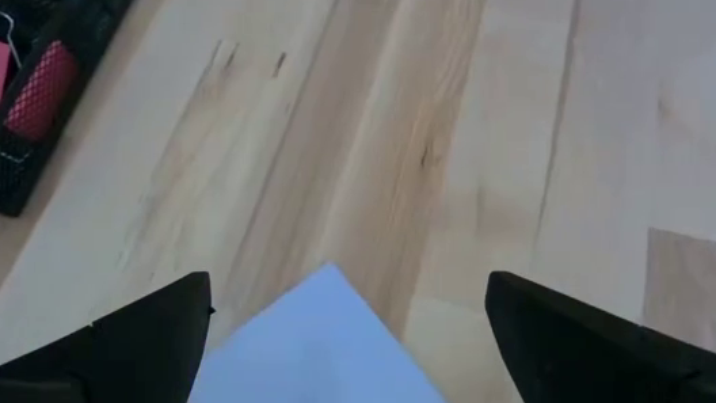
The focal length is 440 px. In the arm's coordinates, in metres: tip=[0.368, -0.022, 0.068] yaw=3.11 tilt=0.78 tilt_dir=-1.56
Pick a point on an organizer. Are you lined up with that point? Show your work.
Organizer: pixel (67, 3)
Where the gripper would land if lowered vertically: (345, 340)
Error right in the image ≈ -0.128 m
Error up in the image ≈ 0.149 m
Image right, in the arm's axes = (cos(yaw), sin(yaw)) = (cos(3.11), sin(3.11)) = (-1.000, 0.032)
Image up, in the arm's axes = (-sin(yaw), cos(yaw)) = (-0.032, -1.000)
Move = error right × image right + error up × image up = -0.128 × (-1.000, 0.032) + 0.149 × (-0.032, -1.000) = (0.123, -0.153) m
New position = tip + move = (0.368, -0.022) + (0.123, -0.153) = (0.491, -0.175) m
Distance to move = √(0.123² + (-0.153)²) = 0.196 m
Lined up (within 0.02 m)? 0.196 ≥ 0.02, so no
